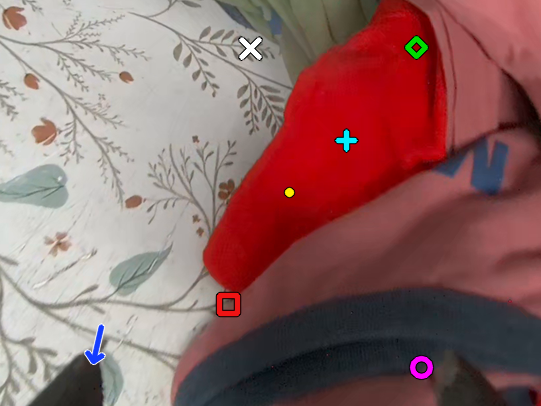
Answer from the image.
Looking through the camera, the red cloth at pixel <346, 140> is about 20.7cm away.
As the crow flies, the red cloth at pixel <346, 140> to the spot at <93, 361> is 14.4cm.
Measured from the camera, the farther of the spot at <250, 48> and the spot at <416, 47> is the spot at <250, 48>.
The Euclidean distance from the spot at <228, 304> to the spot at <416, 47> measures 15.2cm.
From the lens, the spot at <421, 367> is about 17.5cm away.
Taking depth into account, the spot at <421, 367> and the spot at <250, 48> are 17.9cm apart.
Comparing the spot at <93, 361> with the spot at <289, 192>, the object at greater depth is the spot at <289, 192>.
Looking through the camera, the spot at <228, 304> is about 24.4cm away.
